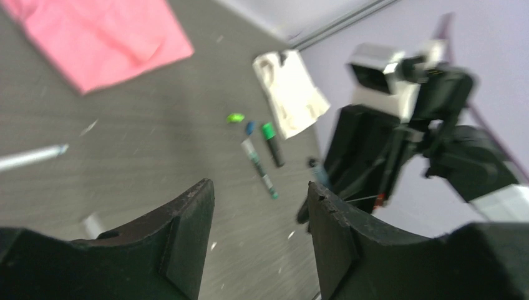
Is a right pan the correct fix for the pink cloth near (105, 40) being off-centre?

No

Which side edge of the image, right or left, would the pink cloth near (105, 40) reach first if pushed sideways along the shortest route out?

Left

